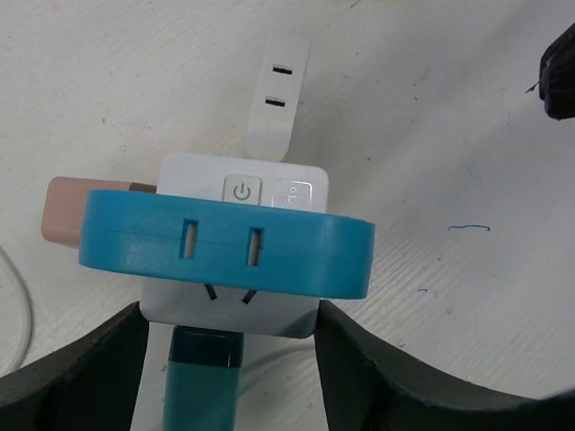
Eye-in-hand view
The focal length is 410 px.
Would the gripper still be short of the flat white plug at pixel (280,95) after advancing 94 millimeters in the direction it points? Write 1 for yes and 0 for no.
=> 0
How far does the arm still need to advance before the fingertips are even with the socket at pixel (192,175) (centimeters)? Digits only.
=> 2.8
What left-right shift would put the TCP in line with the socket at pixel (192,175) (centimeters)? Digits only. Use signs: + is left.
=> 1.3
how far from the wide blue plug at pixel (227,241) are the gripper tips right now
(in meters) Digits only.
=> 0.056
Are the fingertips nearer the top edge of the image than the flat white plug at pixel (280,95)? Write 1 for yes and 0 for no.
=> 0
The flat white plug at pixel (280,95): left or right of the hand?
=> right
